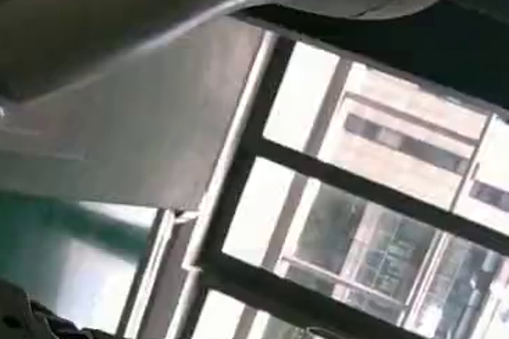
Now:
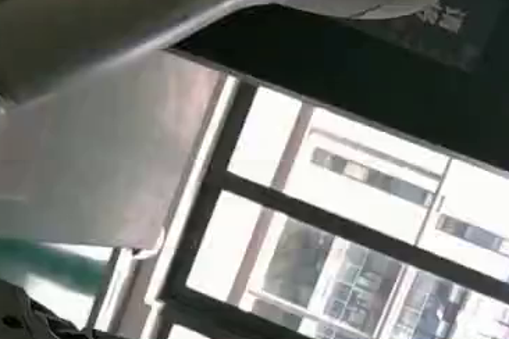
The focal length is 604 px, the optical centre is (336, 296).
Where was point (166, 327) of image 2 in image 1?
[202, 292]
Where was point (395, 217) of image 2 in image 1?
[429, 184]
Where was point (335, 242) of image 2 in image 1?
[368, 209]
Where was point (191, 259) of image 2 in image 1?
[226, 224]
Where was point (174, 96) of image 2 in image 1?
[217, 58]
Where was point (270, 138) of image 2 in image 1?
[304, 104]
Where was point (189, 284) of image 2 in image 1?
[225, 249]
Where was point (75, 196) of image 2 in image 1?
[123, 157]
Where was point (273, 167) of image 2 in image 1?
[306, 133]
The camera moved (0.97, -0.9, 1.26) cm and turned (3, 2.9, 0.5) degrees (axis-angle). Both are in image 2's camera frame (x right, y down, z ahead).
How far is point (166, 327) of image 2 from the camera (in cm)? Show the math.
Same point in image 1: (202, 292)
Lens distortion: small
Corrected for the turn = (202, 292) rotated by (-3, -2.9, -0.5) degrees = (169, 325)
Disparity in x = 169 − 166 = 3 px, too small to triangulate
Depth ≈ 300.1 cm
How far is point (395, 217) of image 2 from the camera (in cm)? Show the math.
Same point in image 1: (429, 184)
Lens distortion: small
Corrected for the turn = (429, 184) rotated by (-3, -2.9, -0.5) degrees = (396, 216)
Disparity in x = 396 − 395 = 1 px, too small to triangulate
Depth ≈ 291.3 cm
